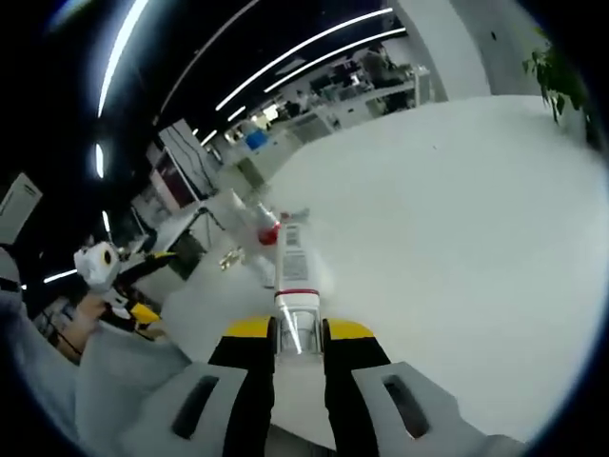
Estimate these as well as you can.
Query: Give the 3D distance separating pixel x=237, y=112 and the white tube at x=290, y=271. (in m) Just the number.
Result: 5.82
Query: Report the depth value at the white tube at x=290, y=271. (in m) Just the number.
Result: 0.14
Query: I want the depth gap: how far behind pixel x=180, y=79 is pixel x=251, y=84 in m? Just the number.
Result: 1.92
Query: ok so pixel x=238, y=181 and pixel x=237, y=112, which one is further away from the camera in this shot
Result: pixel x=237, y=112
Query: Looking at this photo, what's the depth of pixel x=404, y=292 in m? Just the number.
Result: 0.21
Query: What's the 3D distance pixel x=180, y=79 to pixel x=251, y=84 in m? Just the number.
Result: 2.42
